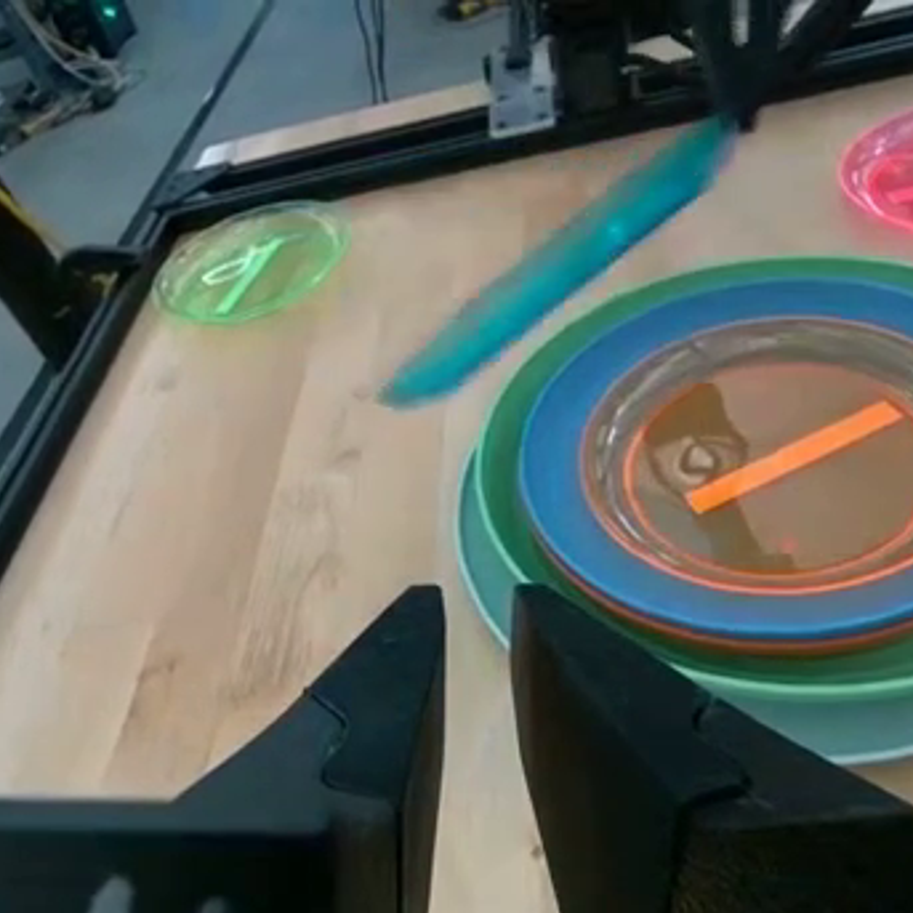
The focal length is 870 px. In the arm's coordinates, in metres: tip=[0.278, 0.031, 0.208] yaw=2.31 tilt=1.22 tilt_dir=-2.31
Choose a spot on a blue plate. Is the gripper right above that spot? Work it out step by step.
Blue plate: pixel (810, 616)
Spot straight below the gripper: below the picture
Error right in the picture ≈ 0.087 m
Error up in the picture ≈ 0.119 m
Picture right, in the arm's axes = (cos(yaw), sin(yaw)) = (cos(2.31), sin(2.31)) = (-0.674, 0.739)
Picture up, in the arm's axes = (-sin(yaw), cos(yaw)) = (-0.739, -0.674)
Move = error right · picture right + error up · picture up = 0.087 · (-0.674, 0.739) + 0.119 · (-0.739, -0.674) = (-0.147, -0.016) m
New position = tip + move = (0.278, 0.031) + (-0.147, -0.016) = (0.131, 0.015) m
Distance to move = √((-0.147)² + (-0.016)²) = 0.148 m
Lined up (within 0.02 m)? 0.148 ≥ 0.02, so no
